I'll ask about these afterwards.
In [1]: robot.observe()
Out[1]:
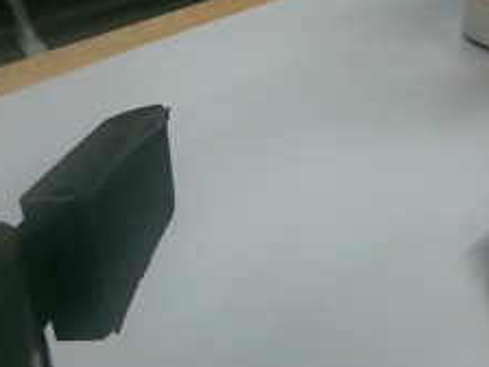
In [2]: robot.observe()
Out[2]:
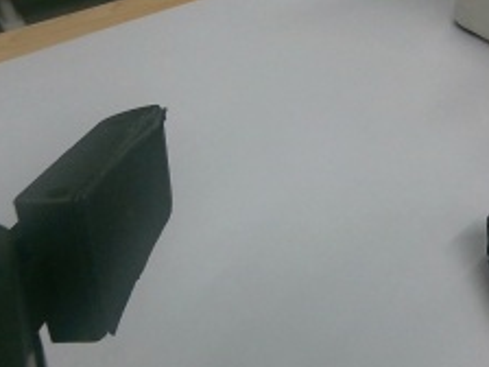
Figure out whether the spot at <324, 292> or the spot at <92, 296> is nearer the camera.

the spot at <92, 296>

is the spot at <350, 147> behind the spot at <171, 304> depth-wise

yes

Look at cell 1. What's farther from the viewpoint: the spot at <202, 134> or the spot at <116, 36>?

the spot at <116, 36>

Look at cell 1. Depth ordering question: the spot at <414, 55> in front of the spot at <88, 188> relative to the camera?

no

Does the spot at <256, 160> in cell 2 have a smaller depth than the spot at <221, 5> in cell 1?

yes

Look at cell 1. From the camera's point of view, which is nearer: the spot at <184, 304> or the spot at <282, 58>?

the spot at <184, 304>

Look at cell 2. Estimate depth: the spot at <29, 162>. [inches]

around 12.1 in

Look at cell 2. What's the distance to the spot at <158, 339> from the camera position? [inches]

around 9.1 in

